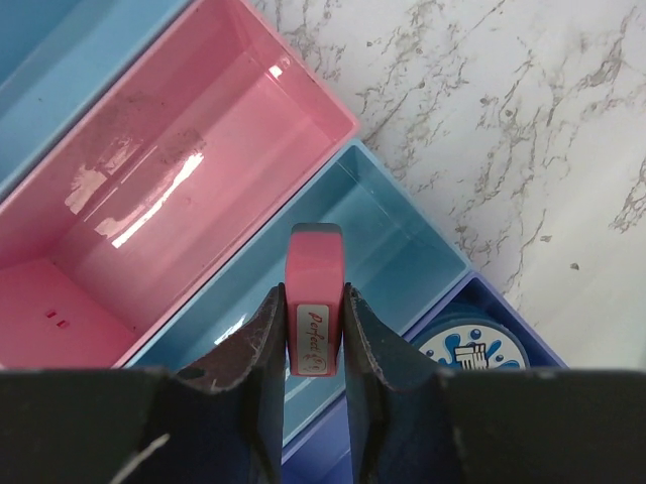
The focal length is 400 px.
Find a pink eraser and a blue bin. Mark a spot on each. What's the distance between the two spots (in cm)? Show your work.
Pink eraser: at (315, 277), depth ≈ 12.7 cm
Blue bin: at (66, 49), depth ≈ 20.0 cm
Offset across the image ≈ 16.9 cm
Depth offset = 20.0 - 12.7 = 7.3 cm
Total distance = √(offset across the image² + depth offset²) = √(16.9² + 7.3²) = 18.4 cm
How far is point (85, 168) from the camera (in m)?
0.17
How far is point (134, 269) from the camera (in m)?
0.22
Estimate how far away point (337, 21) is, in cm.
21.2
